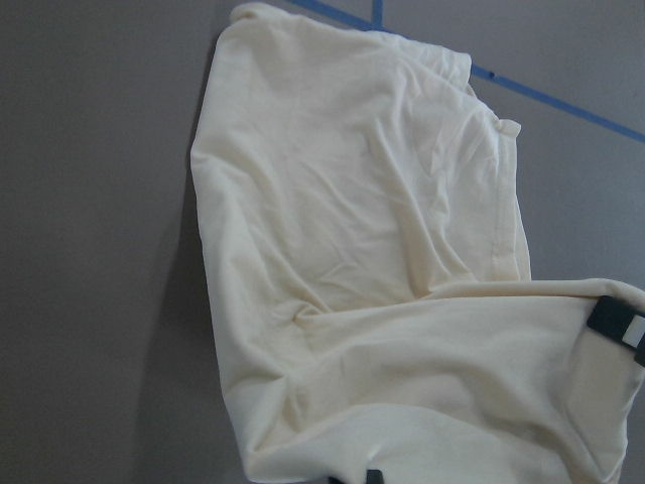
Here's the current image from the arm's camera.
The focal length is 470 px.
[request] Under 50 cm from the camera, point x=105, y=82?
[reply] yes
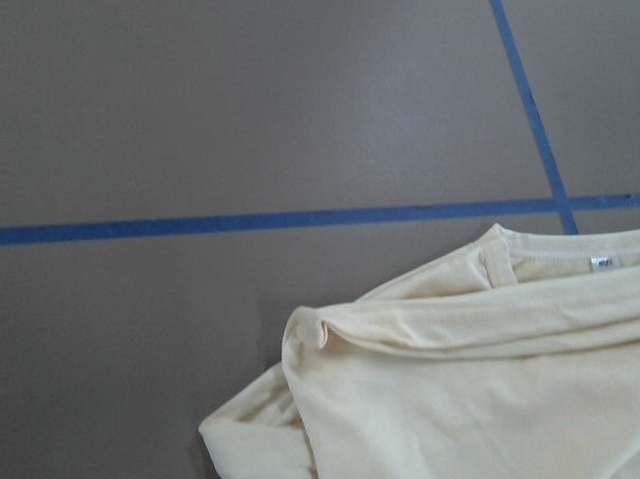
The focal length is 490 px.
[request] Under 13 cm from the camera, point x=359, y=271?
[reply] no
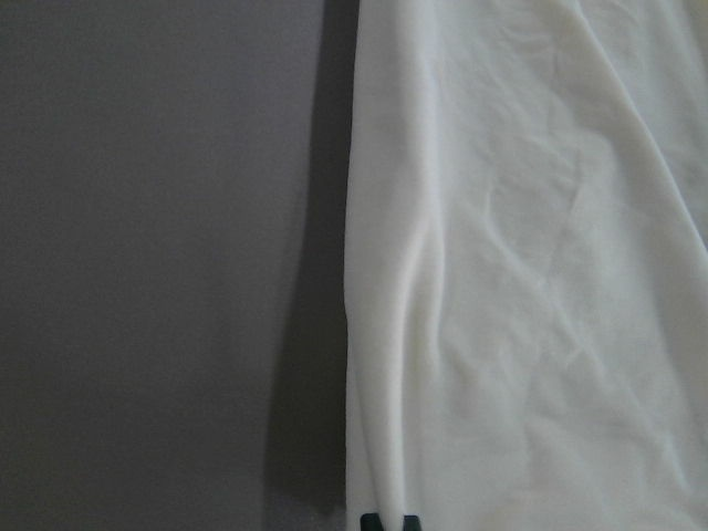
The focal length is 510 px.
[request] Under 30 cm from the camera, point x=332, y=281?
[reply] yes
